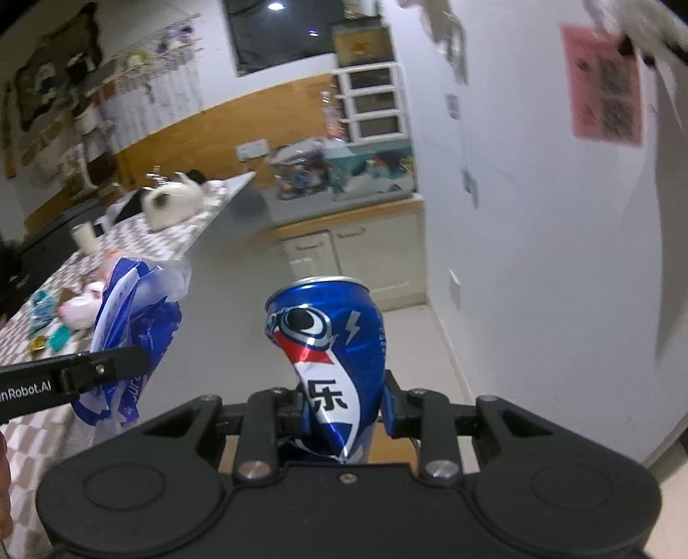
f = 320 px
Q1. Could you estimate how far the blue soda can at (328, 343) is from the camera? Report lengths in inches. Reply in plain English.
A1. Seen from the camera, the blue soda can at (328, 343) lies at a depth of 4.4 in.

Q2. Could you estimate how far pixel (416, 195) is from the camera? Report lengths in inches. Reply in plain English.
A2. Seen from the camera, pixel (416, 195) lies at a depth of 46.6 in.

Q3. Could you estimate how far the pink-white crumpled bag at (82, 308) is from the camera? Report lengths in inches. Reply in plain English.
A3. Seen from the camera, the pink-white crumpled bag at (82, 308) lies at a depth of 12.2 in.

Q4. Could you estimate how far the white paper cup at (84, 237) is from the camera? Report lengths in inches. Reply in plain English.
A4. Seen from the camera, the white paper cup at (84, 237) lies at a depth of 30.1 in.

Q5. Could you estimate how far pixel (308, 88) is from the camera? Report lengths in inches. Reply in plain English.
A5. Seen from the camera, pixel (308, 88) lies at a depth of 54.9 in.

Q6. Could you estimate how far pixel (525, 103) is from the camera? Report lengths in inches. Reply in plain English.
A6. Seen from the camera, pixel (525, 103) lies at a depth of 13.3 in.

